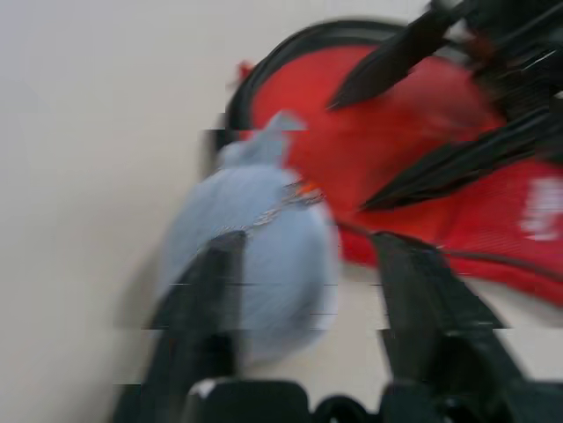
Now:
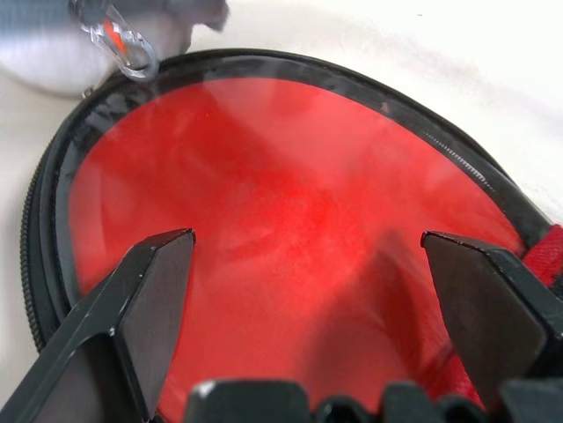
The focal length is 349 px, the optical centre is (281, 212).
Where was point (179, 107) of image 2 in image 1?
[287, 96]
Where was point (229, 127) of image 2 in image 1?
[322, 98]
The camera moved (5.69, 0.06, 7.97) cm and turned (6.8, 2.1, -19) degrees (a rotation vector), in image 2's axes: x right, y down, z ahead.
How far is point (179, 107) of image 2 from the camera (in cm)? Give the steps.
In image 1: (287, 96)
Lens distortion: small
With the camera's turn undone = (287, 96) rotated by (-6.8, -2.1, 19) degrees = (304, 146)
Parallax in x = 304 - 179 = 125 px
Pixels from centre = 304 - 281 = 23 px
Depth = (focal length * move right - pixels from centre * move ahead) / parallax = (349 * 5.69 - 23 * 7.97) / 125 = (1985.81 - 183.31) / 125 = 1802.5 / 125 = 14.4 cm
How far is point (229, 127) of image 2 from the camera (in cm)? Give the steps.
In image 1: (322, 98)
Lens distortion: small
With the camera's turn undone = (322, 98) rotated by (-6.8, -2.1, 19) degrees = (335, 159)
Parallax in x = 335 - 229 = 106 px
Pixels from centre = 335 - 281 = 54 px
Depth = (focal length * move right - pixels from centre * move ahead) / parallax = (349 * 5.69 - 54 * 7.97) / 106 = (1985.81 - 430.38) / 106 = 1555.43 / 106 = 14.7 cm
